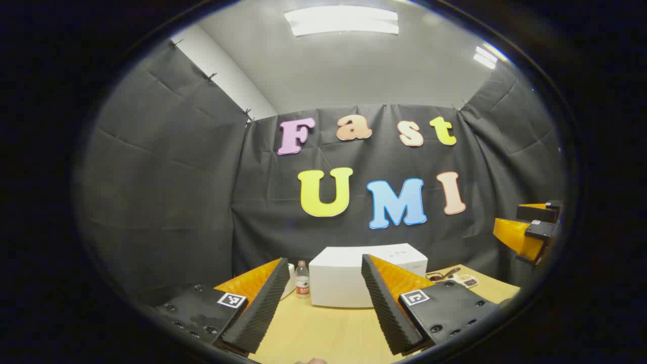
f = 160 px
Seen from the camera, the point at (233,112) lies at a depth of 112 centimeters.
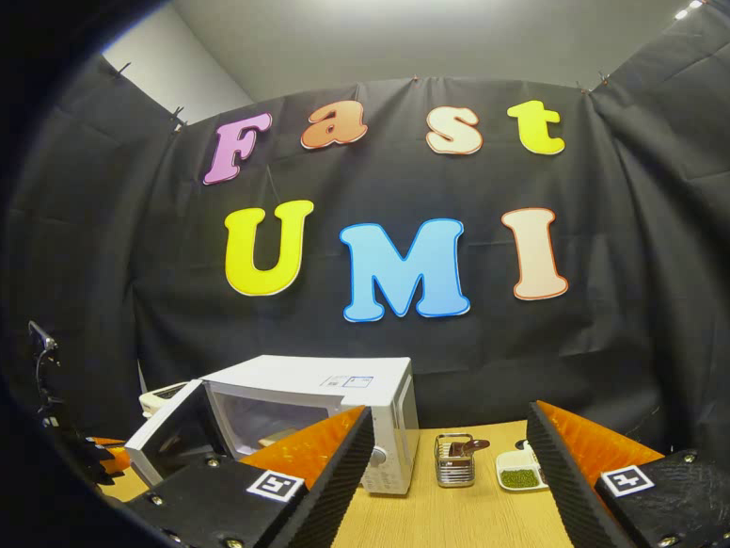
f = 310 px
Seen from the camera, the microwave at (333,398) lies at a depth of 42 centimeters.
